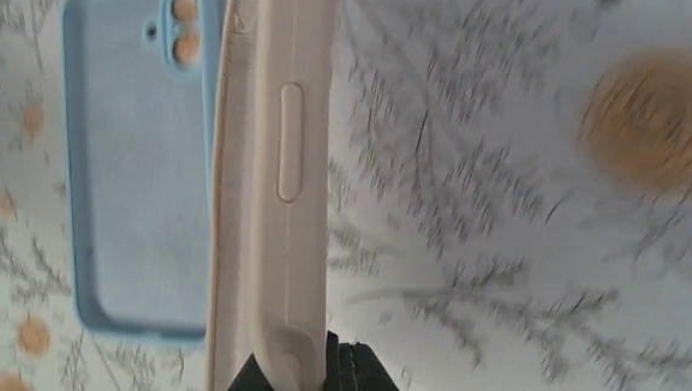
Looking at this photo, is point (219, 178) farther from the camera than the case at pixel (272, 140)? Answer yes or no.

Yes.

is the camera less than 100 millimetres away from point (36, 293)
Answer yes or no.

No.

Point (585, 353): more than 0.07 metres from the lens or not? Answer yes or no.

Yes.

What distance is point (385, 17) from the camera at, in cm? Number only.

17.8

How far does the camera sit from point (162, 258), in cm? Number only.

21.0

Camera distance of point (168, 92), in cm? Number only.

20.4

